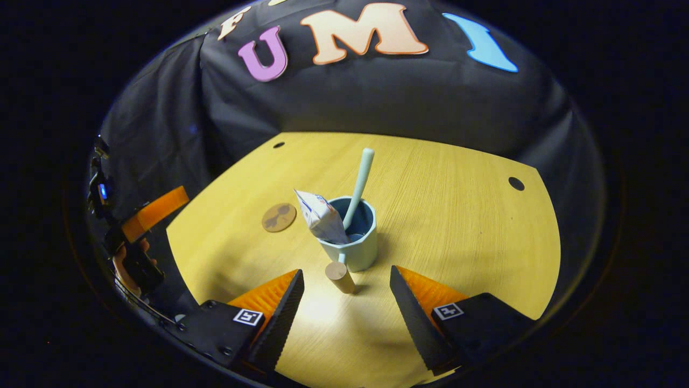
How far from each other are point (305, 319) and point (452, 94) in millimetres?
671

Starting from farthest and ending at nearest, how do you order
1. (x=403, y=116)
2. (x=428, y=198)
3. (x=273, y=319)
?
(x=403, y=116)
(x=428, y=198)
(x=273, y=319)

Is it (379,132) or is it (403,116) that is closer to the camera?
(403,116)

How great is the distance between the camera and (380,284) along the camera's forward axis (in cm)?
20.7

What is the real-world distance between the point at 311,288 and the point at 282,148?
0.615 m

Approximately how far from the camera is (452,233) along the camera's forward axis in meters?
0.237

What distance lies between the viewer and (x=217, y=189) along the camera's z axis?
0.523m

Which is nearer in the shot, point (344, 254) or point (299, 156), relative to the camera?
point (344, 254)

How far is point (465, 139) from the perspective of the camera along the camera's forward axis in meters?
0.421

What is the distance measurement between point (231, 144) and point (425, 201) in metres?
1.108

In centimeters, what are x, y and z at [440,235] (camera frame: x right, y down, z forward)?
(15.1, 6.7, 24.0)

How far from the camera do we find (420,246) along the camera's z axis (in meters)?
0.236

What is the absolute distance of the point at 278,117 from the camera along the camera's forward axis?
0.707m

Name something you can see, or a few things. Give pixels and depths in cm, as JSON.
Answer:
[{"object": "desktop", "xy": [457, 215], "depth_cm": 25.8}, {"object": "coaster", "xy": [279, 217], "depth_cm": 35.2}, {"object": "cup", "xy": [352, 245], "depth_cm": 16.4}, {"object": "toothbrush", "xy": [359, 182], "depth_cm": 18.2}, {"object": "toothpaste", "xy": [322, 217], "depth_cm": 13.9}]

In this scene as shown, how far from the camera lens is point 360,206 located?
0.205 m

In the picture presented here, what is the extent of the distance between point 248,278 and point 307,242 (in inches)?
5.50

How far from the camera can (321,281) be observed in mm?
228

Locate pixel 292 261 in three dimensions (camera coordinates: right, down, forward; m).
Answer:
(-0.090, 0.119, 0.265)
